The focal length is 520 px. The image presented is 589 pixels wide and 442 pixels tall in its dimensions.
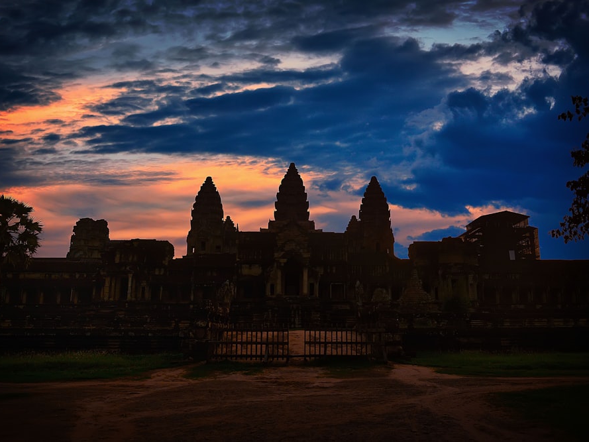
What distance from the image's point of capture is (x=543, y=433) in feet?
29.7

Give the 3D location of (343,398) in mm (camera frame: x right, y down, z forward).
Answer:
(1182, 4288, 12475)

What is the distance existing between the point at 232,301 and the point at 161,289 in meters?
13.3

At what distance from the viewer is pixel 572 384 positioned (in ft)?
44.0

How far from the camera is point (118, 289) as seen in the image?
2008 inches

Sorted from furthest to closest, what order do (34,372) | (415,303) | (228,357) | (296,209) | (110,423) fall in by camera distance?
(296,209)
(415,303)
(228,357)
(34,372)
(110,423)

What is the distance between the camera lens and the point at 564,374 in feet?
55.7

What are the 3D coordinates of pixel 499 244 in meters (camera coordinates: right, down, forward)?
(24.98, 2.91, 62.99)

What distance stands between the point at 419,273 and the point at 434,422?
1681 inches

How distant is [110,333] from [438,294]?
110 feet

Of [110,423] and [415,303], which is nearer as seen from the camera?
[110,423]

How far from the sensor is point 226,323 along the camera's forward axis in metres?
26.4

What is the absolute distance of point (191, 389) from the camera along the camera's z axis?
47.0 feet

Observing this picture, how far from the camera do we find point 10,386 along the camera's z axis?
47.6 feet

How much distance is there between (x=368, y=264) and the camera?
168 feet

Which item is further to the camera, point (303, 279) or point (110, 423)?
point (303, 279)

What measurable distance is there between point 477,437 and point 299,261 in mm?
37921

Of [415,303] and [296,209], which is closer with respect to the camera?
[415,303]

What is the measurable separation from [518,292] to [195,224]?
44105 millimetres

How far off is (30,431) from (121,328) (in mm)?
18567

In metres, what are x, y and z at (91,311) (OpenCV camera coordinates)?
(-16.10, 7.16, 40.94)

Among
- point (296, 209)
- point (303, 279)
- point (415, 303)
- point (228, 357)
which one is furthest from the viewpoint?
point (296, 209)

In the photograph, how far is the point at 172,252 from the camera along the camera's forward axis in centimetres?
5655
